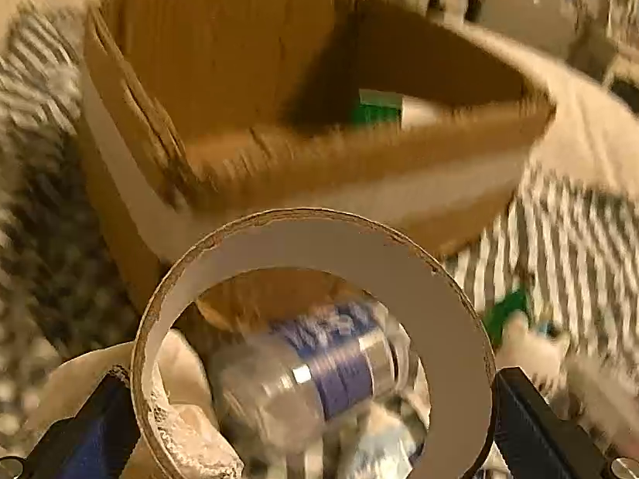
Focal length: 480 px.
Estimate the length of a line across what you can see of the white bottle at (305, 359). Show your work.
Real size: about 5.4 cm
Edge pixels: (285, 322), (338, 419)
Apparent size = sqrt((338 - 285)^2 + (419 - 322)^2) = 111 px
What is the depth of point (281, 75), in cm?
42.4
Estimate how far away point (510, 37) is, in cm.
175.1
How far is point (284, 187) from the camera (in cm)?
17.7
